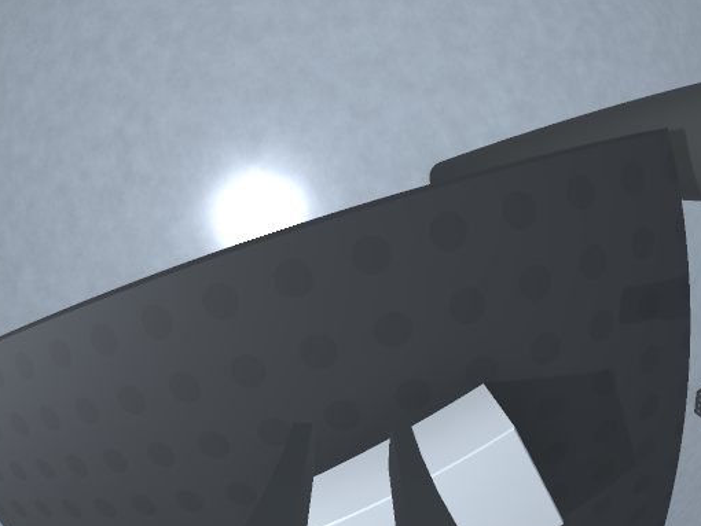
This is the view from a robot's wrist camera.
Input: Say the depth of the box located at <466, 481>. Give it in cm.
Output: 15.4 centimeters
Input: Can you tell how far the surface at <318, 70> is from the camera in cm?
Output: 97.4 centimeters
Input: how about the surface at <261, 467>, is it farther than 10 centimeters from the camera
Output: Yes
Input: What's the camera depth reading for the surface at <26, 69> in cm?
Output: 93.1 centimeters
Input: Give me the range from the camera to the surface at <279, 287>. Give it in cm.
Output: 18.5 centimeters
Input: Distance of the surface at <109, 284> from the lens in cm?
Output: 105.3 centimeters
